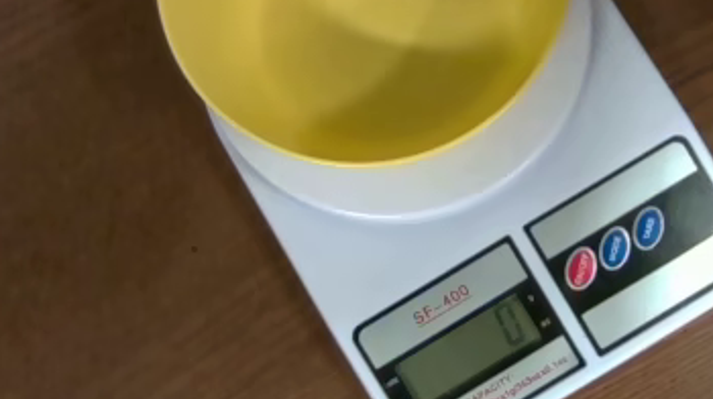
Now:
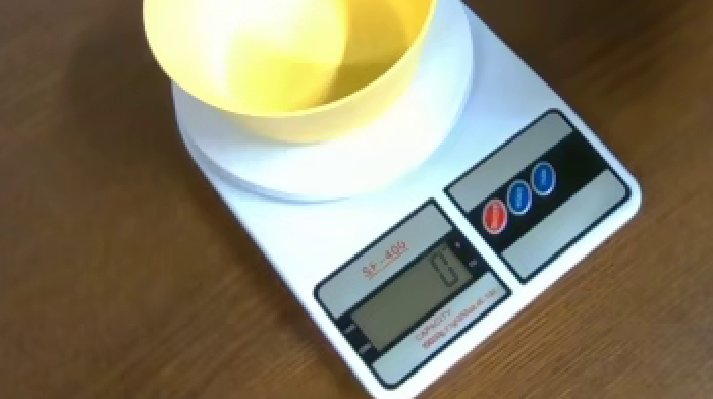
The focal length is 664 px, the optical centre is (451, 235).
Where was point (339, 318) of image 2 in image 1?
[380, 369]
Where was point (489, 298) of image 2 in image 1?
[558, 367]
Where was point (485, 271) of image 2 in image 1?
[559, 335]
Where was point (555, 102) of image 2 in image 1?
[680, 126]
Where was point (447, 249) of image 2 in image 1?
[517, 301]
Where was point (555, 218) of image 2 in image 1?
[653, 281]
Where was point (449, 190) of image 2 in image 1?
[530, 228]
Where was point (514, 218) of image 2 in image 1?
[604, 275]
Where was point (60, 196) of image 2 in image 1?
[56, 143]
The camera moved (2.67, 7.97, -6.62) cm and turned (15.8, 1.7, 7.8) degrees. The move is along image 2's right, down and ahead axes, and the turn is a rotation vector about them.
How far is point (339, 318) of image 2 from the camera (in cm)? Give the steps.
In image 1: (380, 369)
Lens distortion: small
Without the rotation = (380, 369) rotated by (-15.8, -1.7, -7.8) degrees = (386, 588)
Parallax in y = 588 - 318 = 270 px
Pixels from centre = 588 - 235 = 353 px
Depth = (focal length × move down - pixels from centre × move ahead) / parallax = (664 × 7.97 - 353 × (-6.62)) / 270 = (5292.08 - (-2336.86)) / 270 = 7628.94 / 270 = 28.3 cm
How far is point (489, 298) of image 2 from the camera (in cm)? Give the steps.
In image 1: (558, 367)
Lens distortion: small
Without the rotation = (558, 367) rotated by (-15.8, -1.7, -7.8) degrees = (579, 555)
Parallax in y = 555 - 298 = 257 px
Pixels from centre = 555 - 235 = 320 px
Depth = (focal length × move down - pixels from centre × move ahead) / parallax = (664 × 7.97 - 320 × (-6.62)) / 257 = (5292.08 - (-2118.4)) / 257 = 7410.48 / 257 = 28.8 cm
